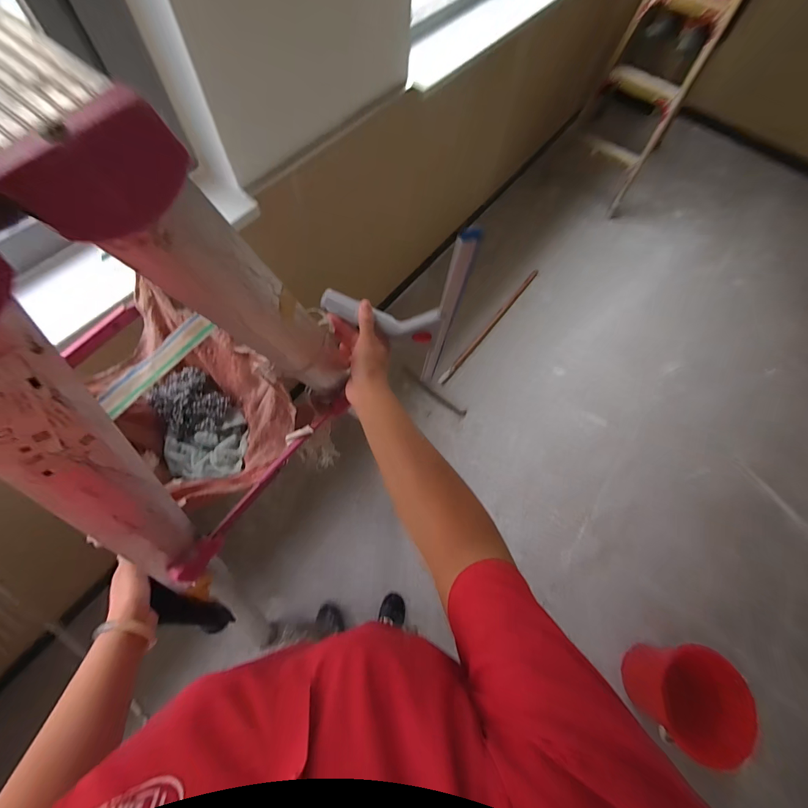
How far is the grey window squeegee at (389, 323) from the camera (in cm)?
48.6
